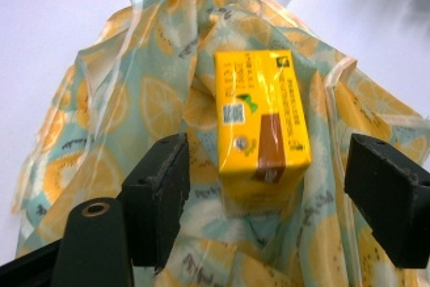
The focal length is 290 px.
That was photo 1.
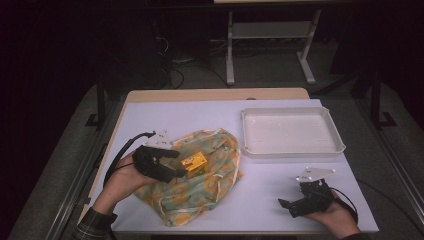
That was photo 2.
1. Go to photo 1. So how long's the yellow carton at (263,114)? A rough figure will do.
It measures roughly 81 millimetres.
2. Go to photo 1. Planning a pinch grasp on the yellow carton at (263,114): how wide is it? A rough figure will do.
I'd put it at 43 millimetres.
